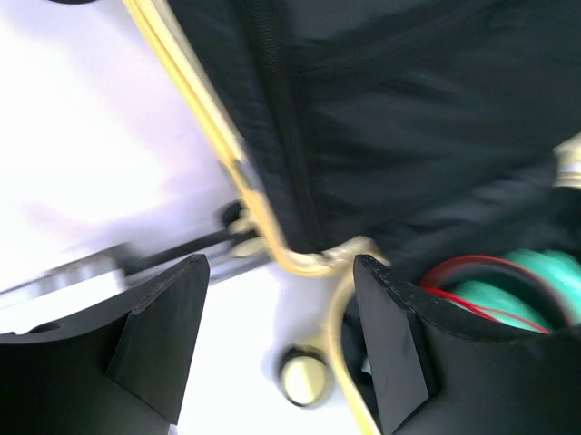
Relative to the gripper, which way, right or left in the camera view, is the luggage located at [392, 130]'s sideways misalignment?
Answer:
Right.
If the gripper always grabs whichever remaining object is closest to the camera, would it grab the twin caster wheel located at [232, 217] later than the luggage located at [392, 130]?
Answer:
Yes.
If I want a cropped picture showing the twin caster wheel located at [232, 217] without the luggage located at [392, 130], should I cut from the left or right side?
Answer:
Right.
